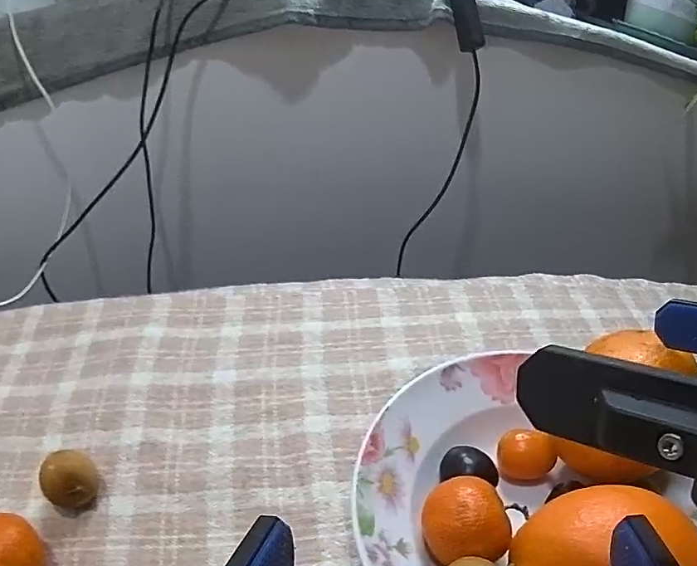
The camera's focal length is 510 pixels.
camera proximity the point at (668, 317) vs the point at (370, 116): The point at (668, 317).
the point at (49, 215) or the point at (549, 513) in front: The point at (549, 513).
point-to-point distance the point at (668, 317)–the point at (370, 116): 33.8 centimeters.
